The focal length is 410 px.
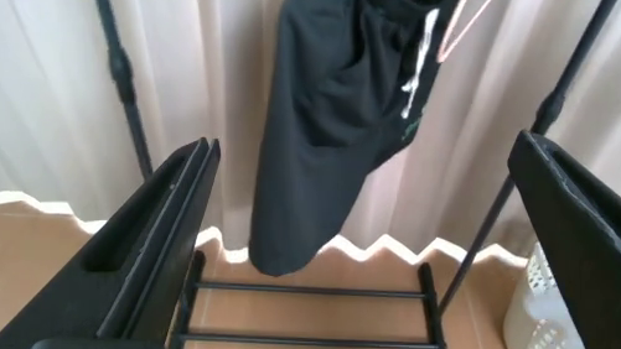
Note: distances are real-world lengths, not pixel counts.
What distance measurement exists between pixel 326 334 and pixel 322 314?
0.208ft

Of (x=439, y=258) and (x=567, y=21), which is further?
(x=439, y=258)

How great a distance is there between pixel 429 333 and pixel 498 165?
1.834 feet

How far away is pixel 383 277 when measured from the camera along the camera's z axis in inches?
54.63

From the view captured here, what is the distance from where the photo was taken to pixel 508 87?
903mm

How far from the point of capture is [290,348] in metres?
1.179

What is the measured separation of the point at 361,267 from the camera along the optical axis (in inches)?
55.44

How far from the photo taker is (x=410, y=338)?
121.7cm

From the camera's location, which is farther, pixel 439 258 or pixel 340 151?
pixel 439 258

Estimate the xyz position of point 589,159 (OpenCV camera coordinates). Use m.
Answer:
(0.720, -0.040, 0.996)

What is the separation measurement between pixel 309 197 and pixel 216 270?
0.803m

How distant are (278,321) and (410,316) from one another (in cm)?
41.7

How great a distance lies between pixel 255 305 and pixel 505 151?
84.7cm

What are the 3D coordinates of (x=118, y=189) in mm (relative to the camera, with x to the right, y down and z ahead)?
(-621, 49, 1346)

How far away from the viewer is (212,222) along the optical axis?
4.409 ft

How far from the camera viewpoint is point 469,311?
1302mm

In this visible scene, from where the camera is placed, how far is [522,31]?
813mm

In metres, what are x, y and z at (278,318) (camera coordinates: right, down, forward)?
(-0.095, 0.434, 1.230)

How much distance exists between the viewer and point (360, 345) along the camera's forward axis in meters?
1.192

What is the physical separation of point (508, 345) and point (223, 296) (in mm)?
892
